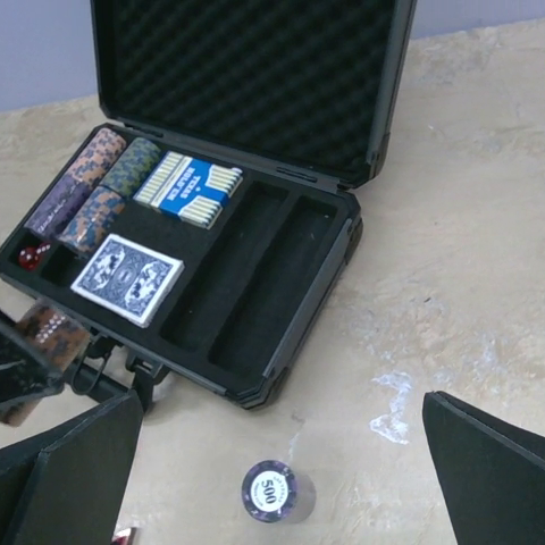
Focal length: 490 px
Sideways move to line up with the boxed deck @ 190,189, please. (Unit: cm)
Left: 9.0 cm.
Is the blue-backed card deck @ 127,278 found on the right side of the jaws from the camera's view? Return a boolean.
False
From the tips of the fingers, how far forward along the approach axis is the blue-backed card deck @ 127,278 (cm)?
25.2 cm.
